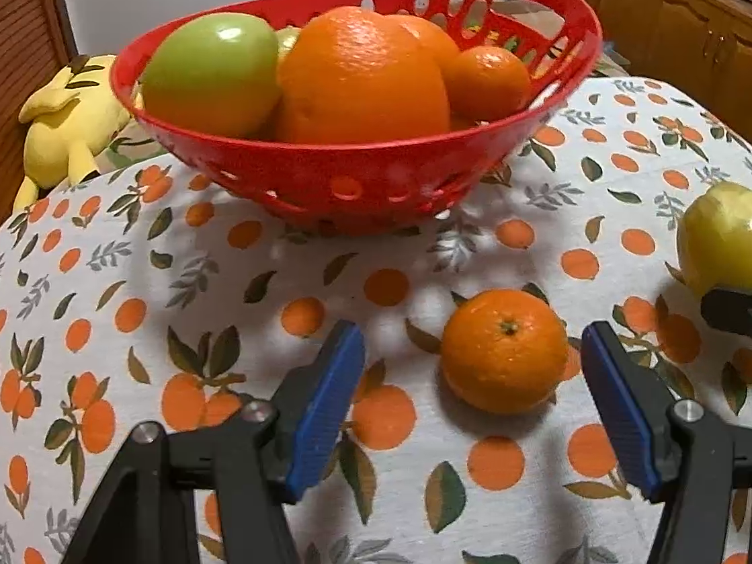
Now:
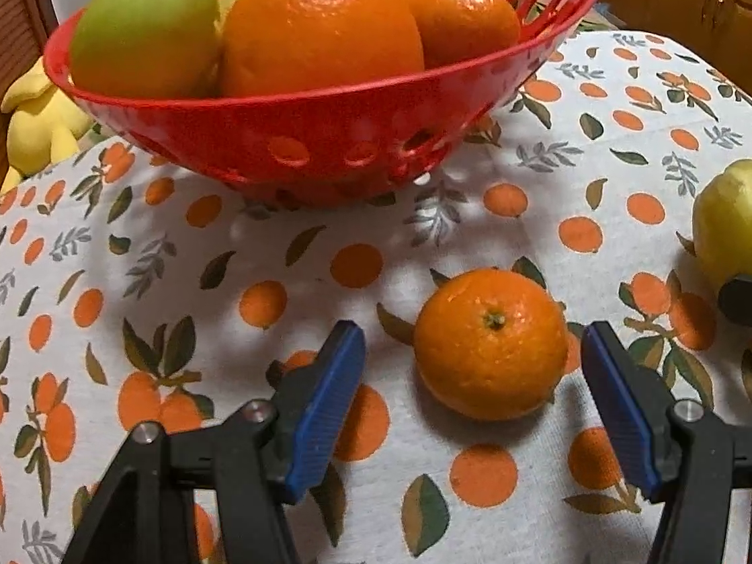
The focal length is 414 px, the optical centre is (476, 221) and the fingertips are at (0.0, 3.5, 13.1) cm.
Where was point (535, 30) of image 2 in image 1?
[543, 84]
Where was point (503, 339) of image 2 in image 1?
[516, 341]
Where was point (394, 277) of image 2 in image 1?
[419, 297]
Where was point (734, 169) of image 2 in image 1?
[714, 190]
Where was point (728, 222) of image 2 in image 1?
[707, 239]
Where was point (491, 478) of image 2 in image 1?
[502, 465]
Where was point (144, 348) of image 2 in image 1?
[189, 353]
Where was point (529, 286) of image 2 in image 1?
[537, 303]
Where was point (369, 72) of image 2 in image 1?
[410, 126]
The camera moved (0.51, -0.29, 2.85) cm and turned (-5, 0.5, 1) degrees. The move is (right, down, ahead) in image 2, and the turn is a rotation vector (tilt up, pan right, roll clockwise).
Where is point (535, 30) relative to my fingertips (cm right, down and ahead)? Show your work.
Same point in image 1: (543, 84)
Lens distortion: too large to triangulate
Depth ~ 18.2 cm
Right of the camera ~ 2.8 cm
Down from the camera ~ -9.1 cm
From the fingertips = (right, down, depth) - fingertips = (2.8, -9.1, 18.2) - (0.0, 3.5, 13.1) = (2.8, -12.6, 5.1) cm
Would closing now pinch that exact spot? no
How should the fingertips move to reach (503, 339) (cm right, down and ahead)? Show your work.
Same point in image 1: (516, 341)
Lens distortion: small
With the camera's turn undone = (516, 341) rotated by (5, -0.5, -1) degrees = (513, 302)
Parallax in y = 302 - 339 = -37 px
Pixels from centre = 302 - 221 = 81 px
Depth = (focal length * move down - pixels from centre * move ahead) / parallax = (414 * (-0.29) - 81 * 2.85) / (-37) = (-120.06 - 230.85) / (-37) = -350.91 / (-37) = 9.5 cm
Right of the camera = (x - centre x) * depth / focal length = (503 - 476) * 9.5 / 414 = 0.6 cm
Down from the camera = (y - centre y) * depth / focal length = (339 - 221) * 9.5 / 414 = 2.7 cm
From the fingertips = (right, down, depth) - fingertips = (0.6, 2.7, 9.5) - (0.0, 3.5, 13.1) = (0.6, -0.8, -3.6) cm
Would closing now pinch that exact spot? maybe
